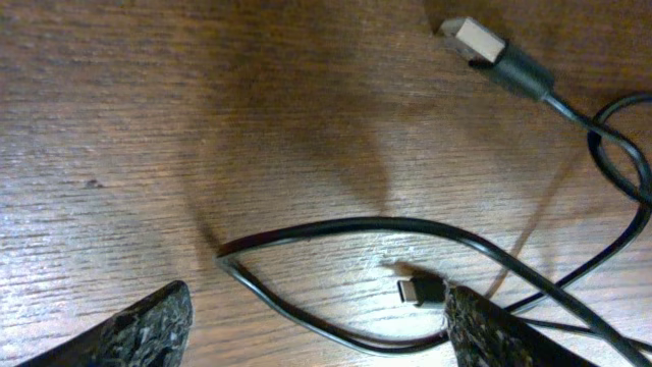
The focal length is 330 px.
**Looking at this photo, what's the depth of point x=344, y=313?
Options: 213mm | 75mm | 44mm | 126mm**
126mm

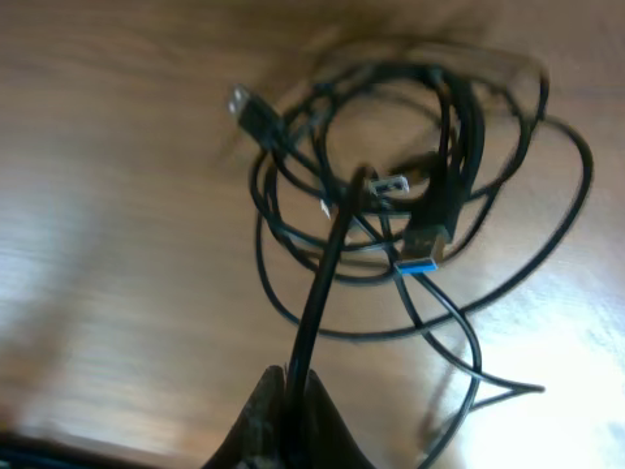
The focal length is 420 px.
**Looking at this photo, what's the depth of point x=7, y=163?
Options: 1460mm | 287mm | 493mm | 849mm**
287mm

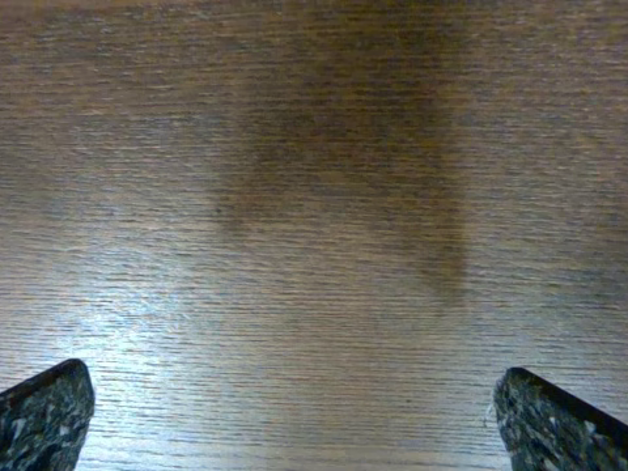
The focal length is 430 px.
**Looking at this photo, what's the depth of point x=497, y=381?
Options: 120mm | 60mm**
120mm

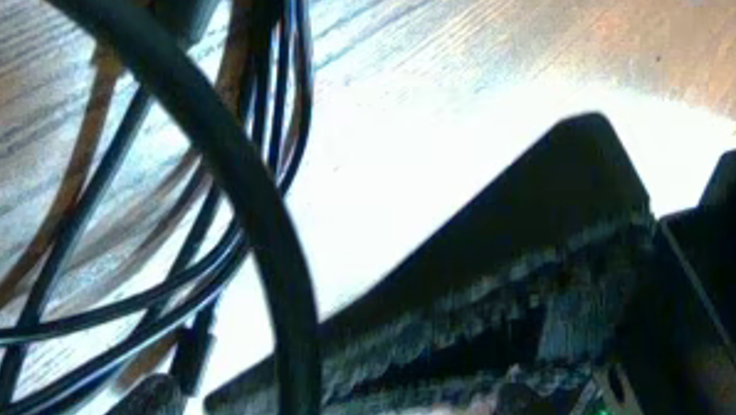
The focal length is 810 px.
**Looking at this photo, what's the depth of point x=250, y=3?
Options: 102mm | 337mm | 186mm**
186mm

